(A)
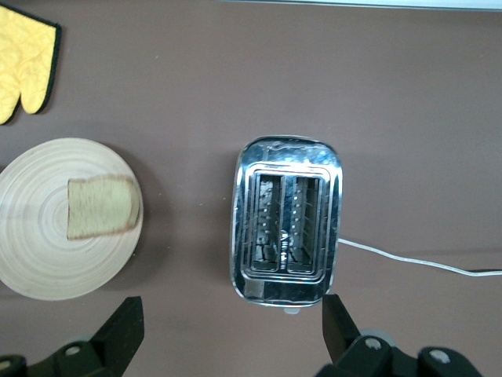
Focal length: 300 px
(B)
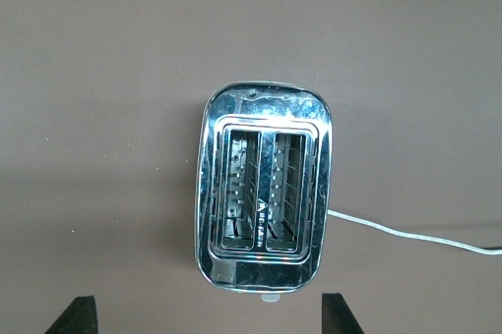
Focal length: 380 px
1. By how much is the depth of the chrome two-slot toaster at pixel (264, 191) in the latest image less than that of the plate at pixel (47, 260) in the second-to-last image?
16.3cm.
